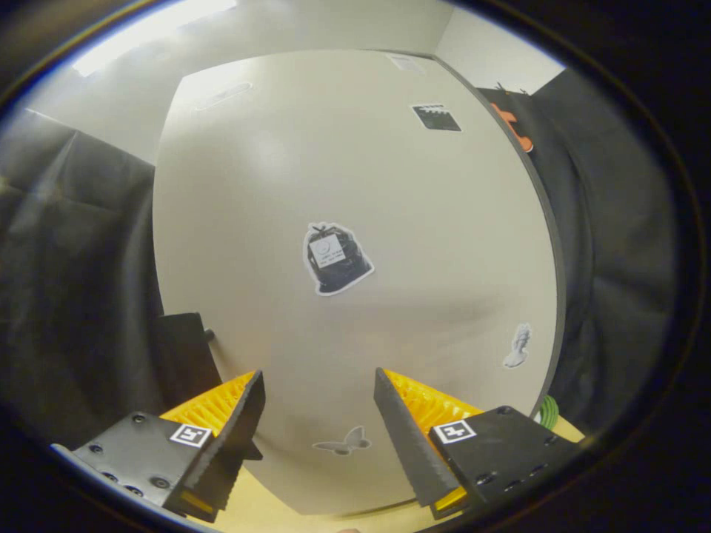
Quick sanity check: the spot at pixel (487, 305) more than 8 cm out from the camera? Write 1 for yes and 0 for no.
1

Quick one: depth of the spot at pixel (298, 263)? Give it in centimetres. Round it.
14

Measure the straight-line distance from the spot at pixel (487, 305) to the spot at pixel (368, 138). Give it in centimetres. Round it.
15

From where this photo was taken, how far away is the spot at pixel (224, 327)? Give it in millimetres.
135

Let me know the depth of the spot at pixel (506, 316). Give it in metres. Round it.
0.14

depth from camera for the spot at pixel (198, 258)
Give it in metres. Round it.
0.14

